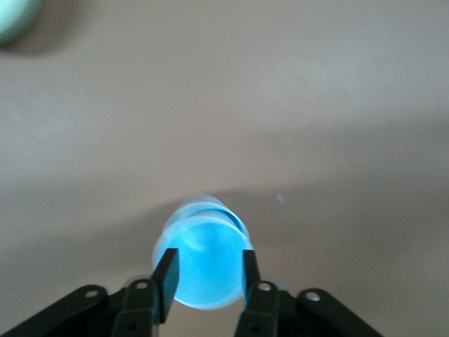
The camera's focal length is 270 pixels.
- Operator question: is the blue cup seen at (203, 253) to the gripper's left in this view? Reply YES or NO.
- YES
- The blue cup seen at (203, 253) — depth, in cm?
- 25.3 centimeters
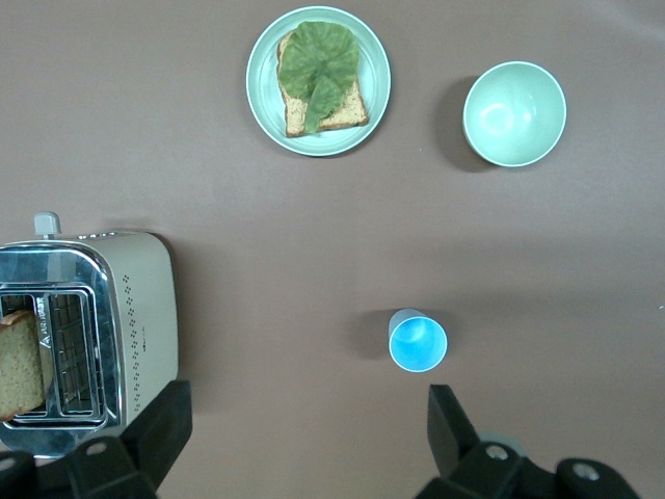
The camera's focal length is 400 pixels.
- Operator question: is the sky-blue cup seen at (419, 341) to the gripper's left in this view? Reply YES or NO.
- NO
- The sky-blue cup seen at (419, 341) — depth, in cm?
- 58.7 centimeters
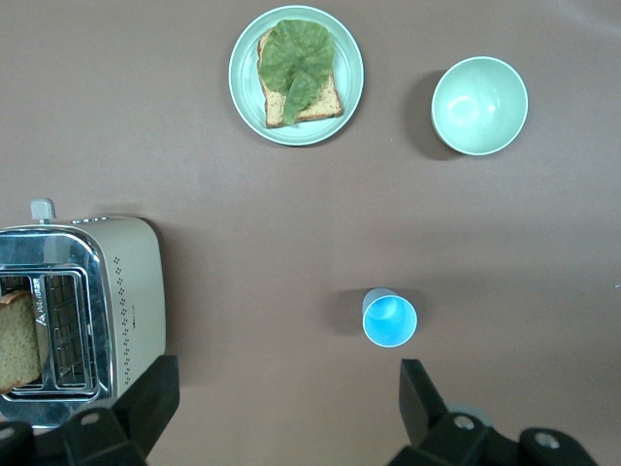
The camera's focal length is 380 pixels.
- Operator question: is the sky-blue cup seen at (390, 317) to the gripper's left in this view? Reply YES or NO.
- NO
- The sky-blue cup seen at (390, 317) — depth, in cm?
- 58.9 centimeters
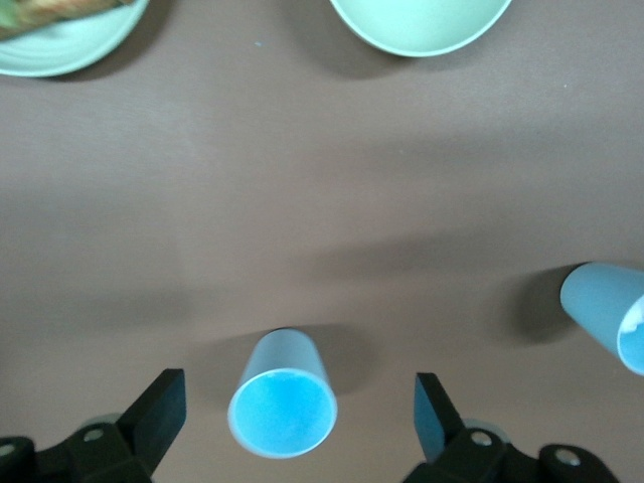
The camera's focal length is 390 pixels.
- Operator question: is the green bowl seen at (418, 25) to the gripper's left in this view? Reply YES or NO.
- NO
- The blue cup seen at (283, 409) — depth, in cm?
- 33.0 centimeters
